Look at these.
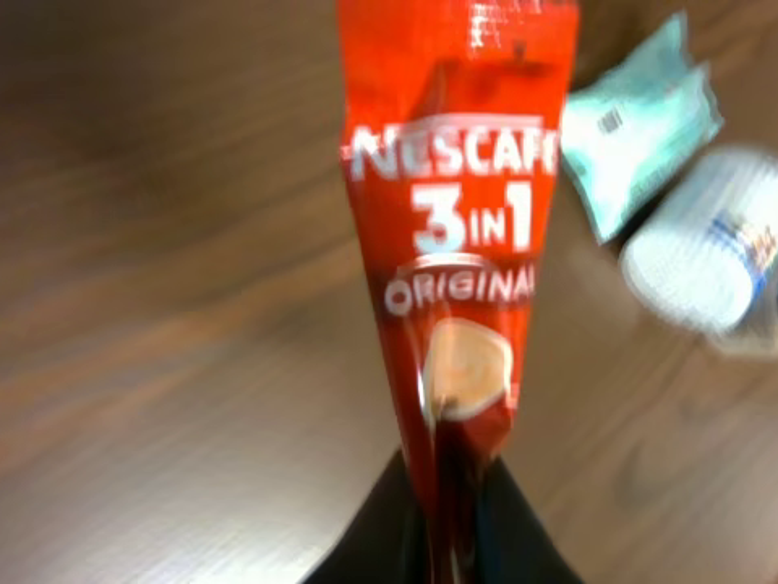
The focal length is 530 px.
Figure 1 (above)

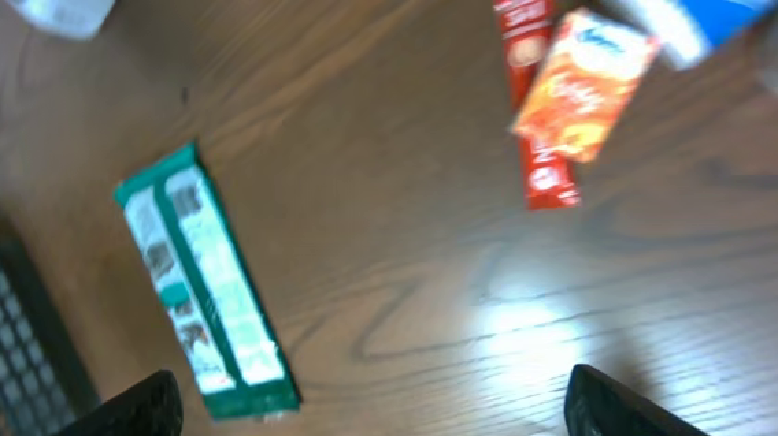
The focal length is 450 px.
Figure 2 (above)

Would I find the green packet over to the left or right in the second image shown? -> left
